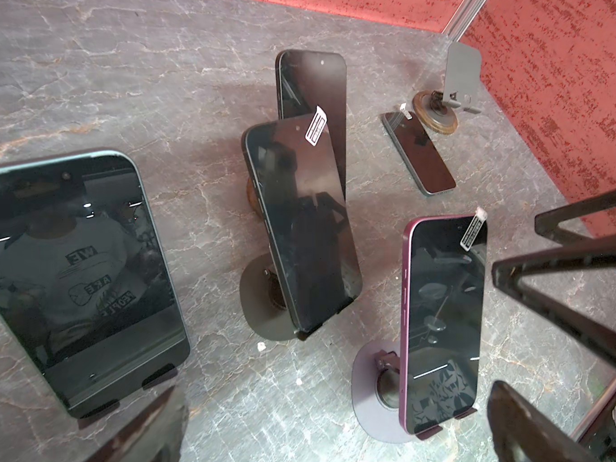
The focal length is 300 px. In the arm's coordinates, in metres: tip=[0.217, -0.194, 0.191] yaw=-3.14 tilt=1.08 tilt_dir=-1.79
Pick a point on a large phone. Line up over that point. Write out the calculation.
Large phone: at (48, 227)
Spot straight below the gripper: (246, 423)
Offset right in the image ≈ -0.117 m
Offset up in the image ≈ 0.068 m
Image right, in the arm's axes = (cos(yaw), sin(yaw)) = (cos(-3.14), sin(-3.14)) = (-1.000, -0.002)
Image up, in the arm's axes = (-sin(yaw), cos(yaw)) = (0.002, -1.000)
Move = offset right · image right + offset up · image up = -0.117 · (-1.000, -0.002) + 0.068 · (0.002, -1.000) = (0.117, -0.068) m
New position = tip + move = (0.217, -0.194) + (0.117, -0.068) = (0.334, -0.262) m
Length of the move = √(0.117² + (-0.068)²) = 0.135 m
Lined up already (within 0.02 m)? 0.135 ≥ 0.02, so no
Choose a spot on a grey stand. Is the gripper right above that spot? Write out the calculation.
Grey stand: at (375, 381)
Spot straight below the gripper: (246, 423)
Offset right in the image ≈ 0.116 m
Offset up in the image ≈ 0.033 m
Image right, in the arm's axes = (cos(yaw), sin(yaw)) = (cos(-3.14), sin(-3.14)) = (-1.000, -0.002)
Image up, in the arm's axes = (-sin(yaw), cos(yaw)) = (0.002, -1.000)
Move = offset right · image right + offset up · image up = 0.116 · (-1.000, -0.002) + 0.033 · (0.002, -1.000) = (-0.116, -0.033) m
New position = tip + move = (0.217, -0.194) + (-0.116, -0.033) = (0.101, -0.227) m
Length of the move = √((-0.116)² + (-0.033)²) = 0.121 m
Lined up (within 0.02 m)? 0.121 ≥ 0.02, so no
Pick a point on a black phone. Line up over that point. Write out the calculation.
Black phone: at (285, 147)
Spot straight below the gripper: (246, 423)
Offset right in the image ≈ -0.015 m (measured parallel to the ground, though from here the point appears right of the landing spot)
Offset up in the image ≈ 0.151 m
Image right, in the arm's axes = (cos(yaw), sin(yaw)) = (cos(-3.14), sin(-3.14)) = (-1.000, -0.002)
Image up, in the arm's axes = (-sin(yaw), cos(yaw)) = (0.002, -1.000)
Move = offset right · image right + offset up · image up = -0.015 · (-1.000, -0.002) + 0.151 · (0.002, -1.000) = (0.015, -0.151) m
New position = tip + move = (0.217, -0.194) + (0.015, -0.151) = (0.232, -0.345) m
Length of the move = √(0.015² + (-0.151)²) = 0.152 m
Lined up already (within 0.02 m)? 0.152 ≥ 0.02, so no
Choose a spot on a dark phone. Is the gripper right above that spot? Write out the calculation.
Dark phone: at (408, 134)
Spot straight below the gripper: (246, 423)
Offset right in the image ≈ 0.194 m
Offset up in the image ≈ 0.367 m
Image right, in the arm's axes = (cos(yaw), sin(yaw)) = (cos(-3.14), sin(-3.14)) = (-1.000, -0.002)
Image up, in the arm's axes = (-sin(yaw), cos(yaw)) = (0.002, -1.000)
Move = offset right · image right + offset up · image up = 0.194 · (-1.000, -0.002) + 0.367 · (0.002, -1.000) = (-0.193, -0.367) m
New position = tip + move = (0.217, -0.194) + (-0.193, -0.367) = (0.024, -0.561) m
Length of the move = √((-0.193)² + (-0.367)²) = 0.415 m
Lined up (within 0.02 m)? 0.415 ≥ 0.02, so no
